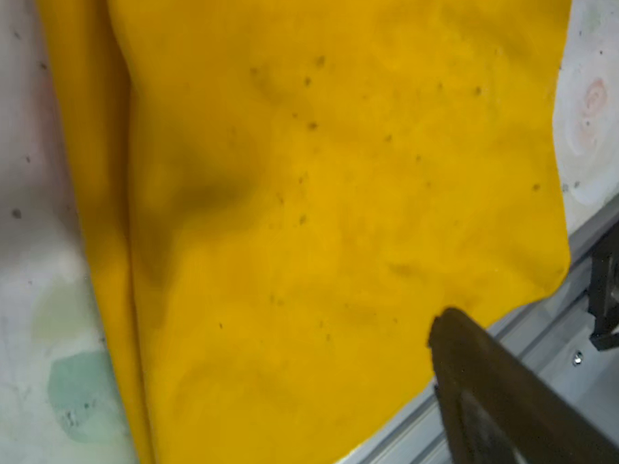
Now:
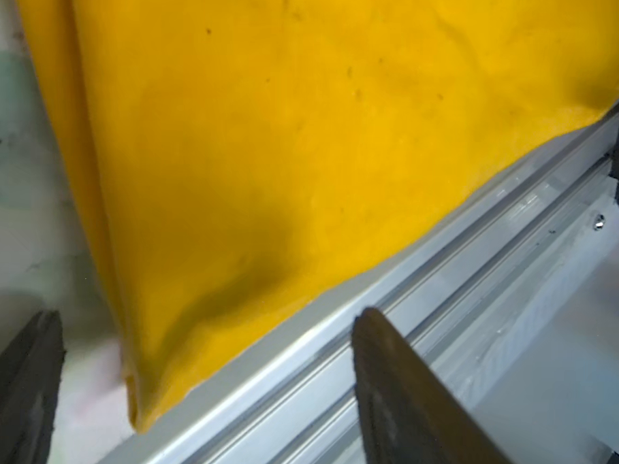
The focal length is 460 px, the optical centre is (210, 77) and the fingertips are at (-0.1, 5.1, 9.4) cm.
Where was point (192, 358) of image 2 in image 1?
out of view
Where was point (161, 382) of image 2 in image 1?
out of view
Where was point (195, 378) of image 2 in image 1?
out of view
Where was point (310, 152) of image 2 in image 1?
[293, 383]
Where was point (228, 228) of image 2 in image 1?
[234, 450]
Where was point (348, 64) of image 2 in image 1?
[320, 318]
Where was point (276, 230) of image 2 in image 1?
[269, 445]
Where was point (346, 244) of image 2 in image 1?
[322, 445]
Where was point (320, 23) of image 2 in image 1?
[297, 298]
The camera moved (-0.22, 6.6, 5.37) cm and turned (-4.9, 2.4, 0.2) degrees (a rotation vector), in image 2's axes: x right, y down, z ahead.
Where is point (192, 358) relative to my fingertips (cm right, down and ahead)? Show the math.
Match in image 1: out of view, so can't triangulate
Estimated depth ≈ 9.9 cm
Right of the camera ≈ -0.4 cm
Down from the camera ≈ 5.7 cm
Offset = (right, down, depth) - fingertips = (-0.4, 5.7, 9.9) - (-0.1, 5.1, 9.4) = (-0.3, 0.6, 0.5) cm
Between the fingers? yes
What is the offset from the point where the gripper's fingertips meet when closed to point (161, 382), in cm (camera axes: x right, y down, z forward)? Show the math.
Match in image 1: out of view, so can't triangulate
Estimated depth ≈ 9.6 cm
Right of the camera ≈ -1.0 cm
Down from the camera ≈ 6.0 cm
Offset = (right, down, depth) - fingertips = (-1.0, 6.0, 9.6) - (-0.1, 5.1, 9.4) = (-0.9, 0.9, 0.2) cm
Between the fingers? yes
